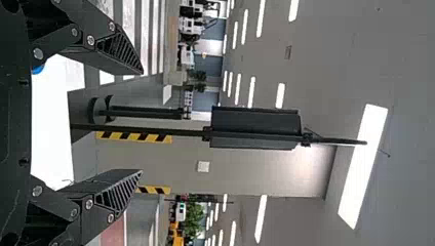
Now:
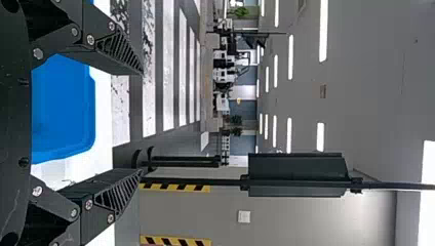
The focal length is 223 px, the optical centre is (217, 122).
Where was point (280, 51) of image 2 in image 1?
[251, 6]
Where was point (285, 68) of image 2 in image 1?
[254, 24]
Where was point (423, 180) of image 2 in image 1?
[358, 137]
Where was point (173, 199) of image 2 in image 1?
[134, 149]
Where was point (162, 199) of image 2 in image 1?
[122, 149]
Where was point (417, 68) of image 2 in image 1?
[373, 36]
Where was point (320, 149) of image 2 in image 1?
[279, 107]
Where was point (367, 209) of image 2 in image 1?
[311, 161]
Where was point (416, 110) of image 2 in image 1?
[365, 76]
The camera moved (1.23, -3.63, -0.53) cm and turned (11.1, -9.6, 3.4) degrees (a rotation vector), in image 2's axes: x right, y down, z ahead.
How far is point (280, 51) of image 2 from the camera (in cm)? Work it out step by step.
In image 1: (251, 6)
Lens distortion: small
Corrected for the turn = (251, 6) rotated by (-11.1, 9.6, -3.4) degrees = (281, 51)
Parallax in x = 281 − 280 = 1 px, too small to triangulate
Depth by eye ≈ 778.2 cm
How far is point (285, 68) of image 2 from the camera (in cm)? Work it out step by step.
In image 1: (254, 24)
Lens distortion: small
Corrected for the turn = (254, 24) rotated by (-11.1, 9.6, -3.4) degrees = (286, 66)
Parallax in y = 66 − 68 = -2 px, too small to triangulate
Depth by eye ≈ 711.0 cm
